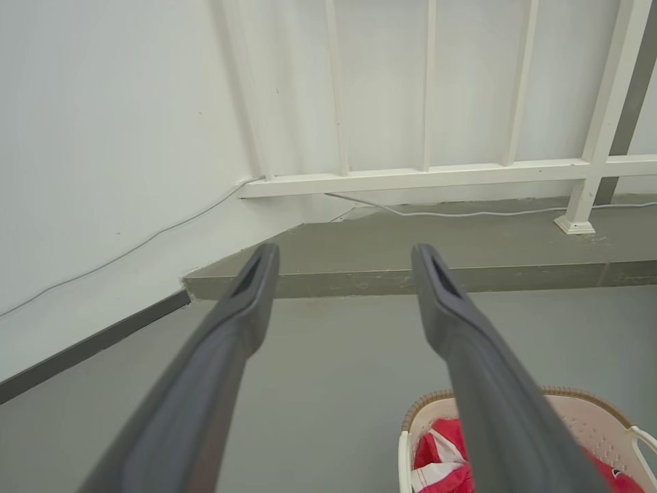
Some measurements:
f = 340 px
For the log: distance between the surface at (313, 63) and the surface at (228, 260)? Answer in cm.
Approx. 55.6 cm.
How far are the surface at (47, 359) and the surface at (252, 472) from each other? Answer in cm.
Approx. 52.8 cm.
The surface at (47, 359) is less than 170 cm from camera, true?
Yes.
